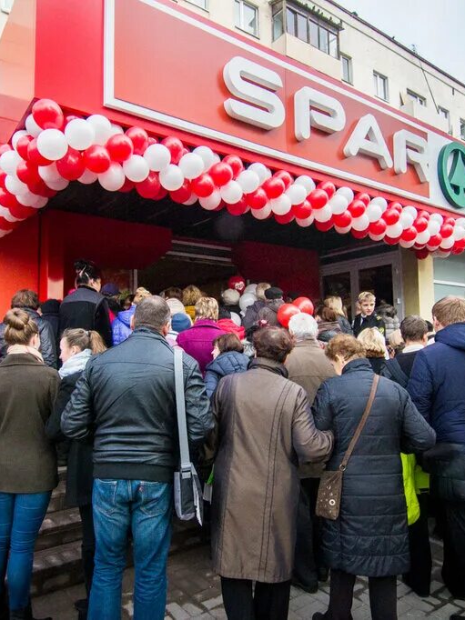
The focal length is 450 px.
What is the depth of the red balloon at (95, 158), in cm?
376.6
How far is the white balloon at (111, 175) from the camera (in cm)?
397.1
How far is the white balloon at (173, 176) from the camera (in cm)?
425.4
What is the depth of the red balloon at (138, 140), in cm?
408.6
